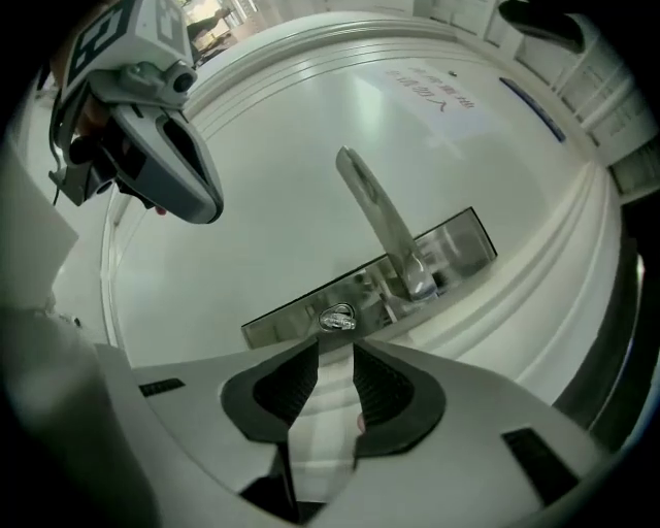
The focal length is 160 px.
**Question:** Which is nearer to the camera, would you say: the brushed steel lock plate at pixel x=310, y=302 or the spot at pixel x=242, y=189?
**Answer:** the brushed steel lock plate at pixel x=310, y=302

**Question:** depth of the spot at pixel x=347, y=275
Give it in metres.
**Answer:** 0.168 metres

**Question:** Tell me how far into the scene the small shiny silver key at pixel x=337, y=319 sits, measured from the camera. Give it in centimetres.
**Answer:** 15.5 centimetres

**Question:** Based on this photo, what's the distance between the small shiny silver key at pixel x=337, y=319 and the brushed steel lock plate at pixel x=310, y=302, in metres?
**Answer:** 0.034 metres

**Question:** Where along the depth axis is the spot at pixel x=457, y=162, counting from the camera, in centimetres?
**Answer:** 15.9 centimetres

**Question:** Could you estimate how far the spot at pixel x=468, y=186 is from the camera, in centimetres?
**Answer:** 15.3 centimetres

